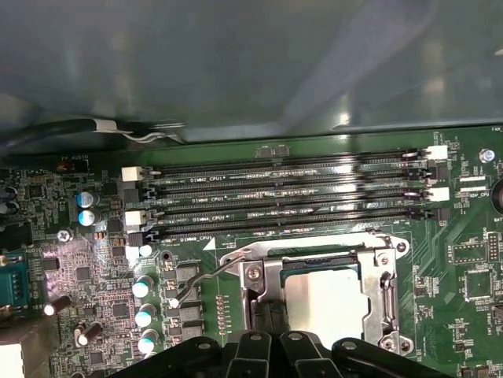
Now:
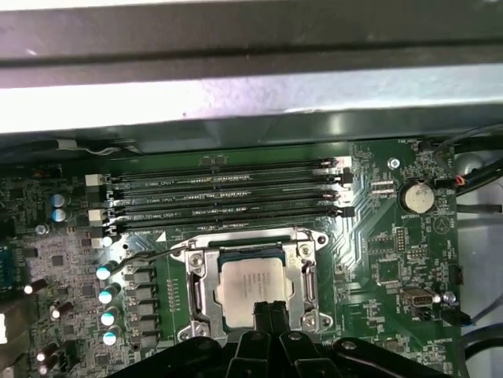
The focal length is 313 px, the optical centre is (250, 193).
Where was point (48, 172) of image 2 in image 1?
[73, 164]
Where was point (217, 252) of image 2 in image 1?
[279, 263]
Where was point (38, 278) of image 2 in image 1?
[59, 295]
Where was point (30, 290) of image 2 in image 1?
[51, 311]
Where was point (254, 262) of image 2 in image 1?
[323, 275]
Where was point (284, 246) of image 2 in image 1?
[359, 255]
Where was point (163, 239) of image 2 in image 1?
[212, 246]
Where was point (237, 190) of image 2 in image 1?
[302, 188]
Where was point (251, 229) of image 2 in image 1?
[318, 235]
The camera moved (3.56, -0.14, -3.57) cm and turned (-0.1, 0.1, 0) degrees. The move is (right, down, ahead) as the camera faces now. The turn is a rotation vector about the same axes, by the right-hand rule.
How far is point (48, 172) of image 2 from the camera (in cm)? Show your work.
Match in image 1: (73, 164)
Lens distortion: small
Without the rotation = (73, 164) rotated by (0.1, -0.1, 0) degrees = (72, 163)
Parallax in x = 72 - 48 = 24 px
Pixels from centre = 72 - 250 = -178 px
Depth = (focal length · move right - pixels from centre · move ahead) / parallax = (313 · 3.56 - (-178) · (-3.57)) / 24 = (1114.28 - 635.46) / 24 = 478.82 / 24 = 20.0 cm
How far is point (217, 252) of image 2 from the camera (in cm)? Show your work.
Match in image 1: (279, 263)
Lens distortion: small
Without the rotation = (279, 263) rotated by (0.1, -0.1, 0) degrees = (278, 262)
Parallax in x = 278 - 217 = 61 px
Pixels from centre = 278 - 250 = 28 px
Depth = (focal length · move right - pixels from centre · move ahead) / parallax = (313 · 3.56 - 28 · (-3.57)) / 61 = (1114.28 - (-99.96)) / 61 = 1214.24 / 61 = 19.9 cm
